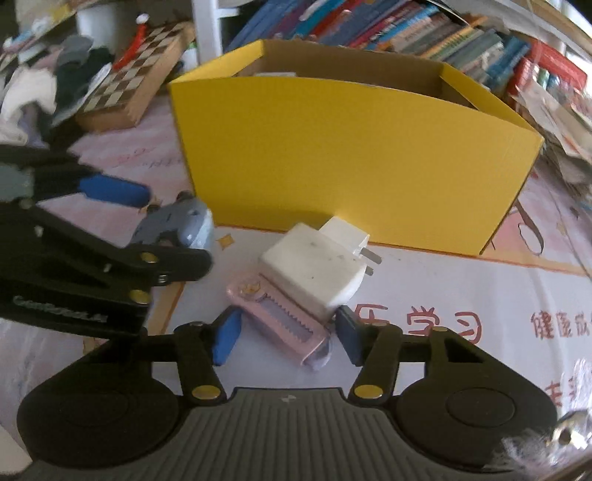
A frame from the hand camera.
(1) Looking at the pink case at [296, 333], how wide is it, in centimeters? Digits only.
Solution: 2.0
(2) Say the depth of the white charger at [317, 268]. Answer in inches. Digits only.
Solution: 6.0
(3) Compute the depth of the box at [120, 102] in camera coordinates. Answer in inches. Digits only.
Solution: 13.3
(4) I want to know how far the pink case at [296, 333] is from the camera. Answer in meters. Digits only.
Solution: 0.143
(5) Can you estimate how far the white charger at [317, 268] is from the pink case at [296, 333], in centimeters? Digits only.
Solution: 3.8
